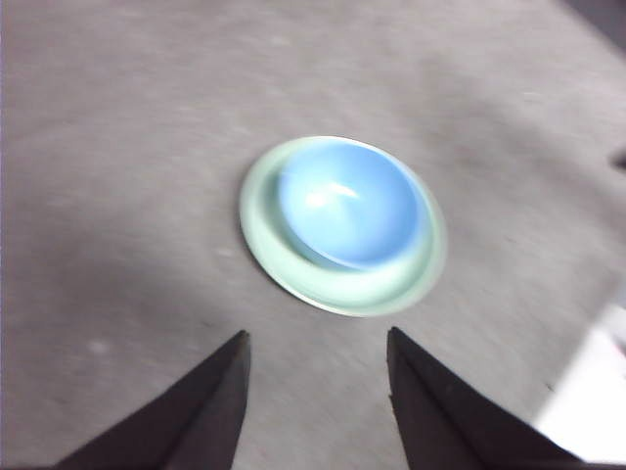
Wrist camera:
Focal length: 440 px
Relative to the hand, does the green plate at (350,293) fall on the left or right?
From what I can see, right.

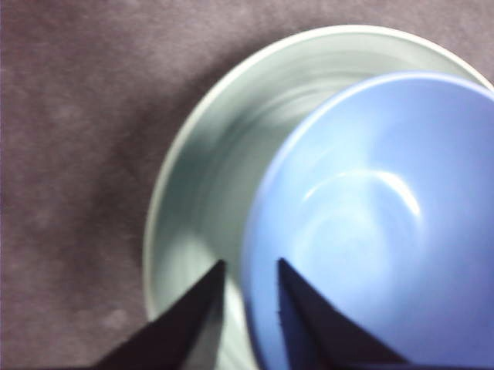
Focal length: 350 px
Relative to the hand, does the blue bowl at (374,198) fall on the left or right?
From what I can see, right.

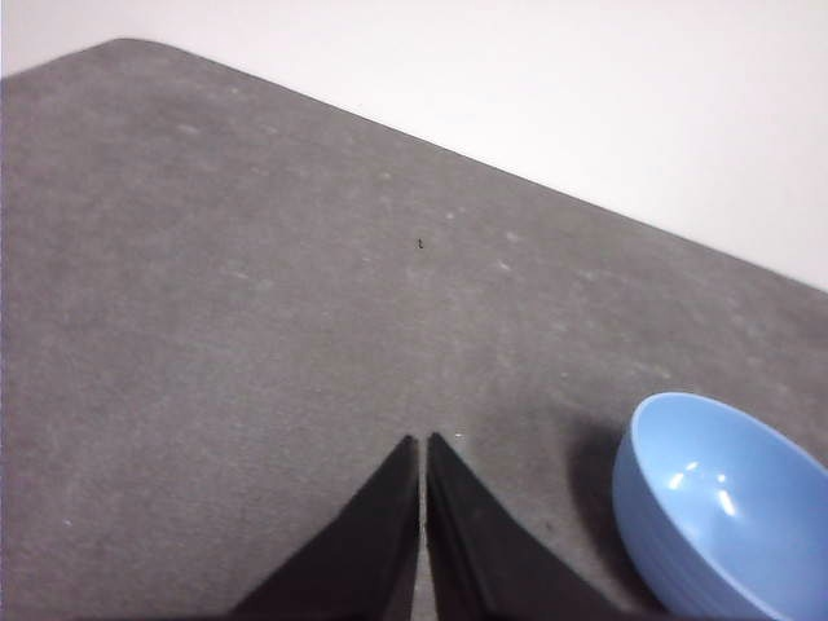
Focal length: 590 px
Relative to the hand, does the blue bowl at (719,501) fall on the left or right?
From what I can see, right.

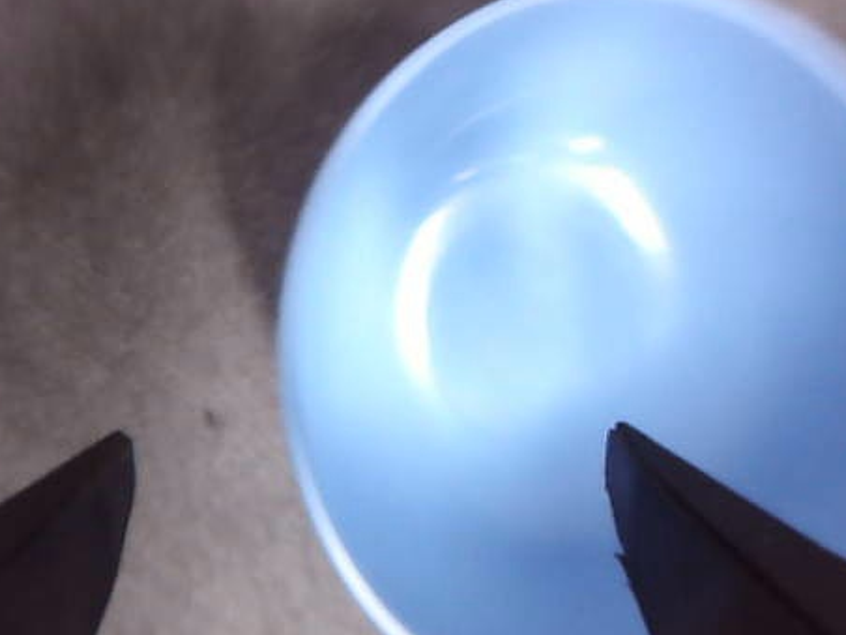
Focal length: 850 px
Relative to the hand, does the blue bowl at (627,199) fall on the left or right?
From what I can see, right.

